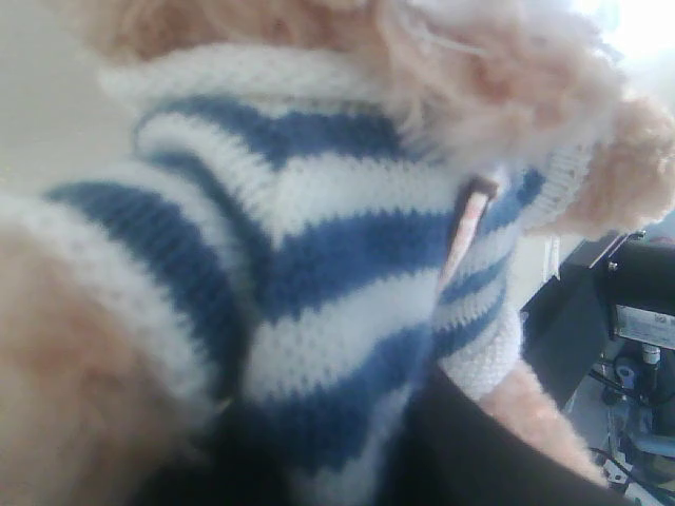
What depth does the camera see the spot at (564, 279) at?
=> Somewhere near 0.479 metres.
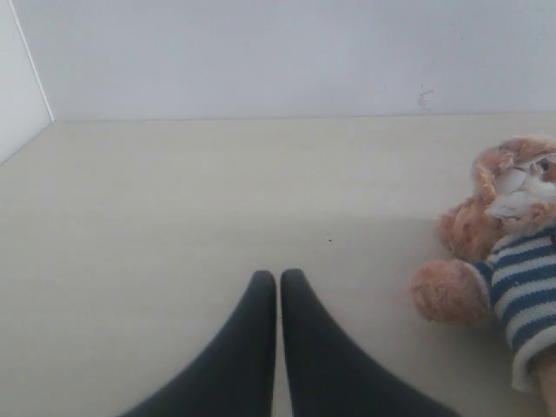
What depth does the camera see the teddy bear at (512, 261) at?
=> Somewhere near 0.292 metres.
